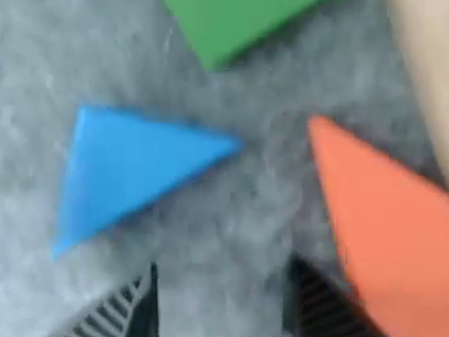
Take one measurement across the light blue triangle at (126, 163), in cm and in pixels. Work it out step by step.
Real size: about 2.5 cm
Edges: (94, 106), (149, 203)
Size in pixels = sqrt((149 - 94)^2 + (203 - 106)^2) = 112 px
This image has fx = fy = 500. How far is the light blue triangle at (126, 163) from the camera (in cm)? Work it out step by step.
Distance from the camera = focal length * real size / size in pixels = 500 * 2.5 / 112 = 11.2 cm
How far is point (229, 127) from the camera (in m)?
0.117
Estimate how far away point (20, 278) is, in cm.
13.4
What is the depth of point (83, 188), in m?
0.114
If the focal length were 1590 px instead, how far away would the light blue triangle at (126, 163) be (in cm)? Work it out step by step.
Distance from the camera = focal length * real size / size in pixels = 1590 * 2.5 / 112 = 35.5 cm
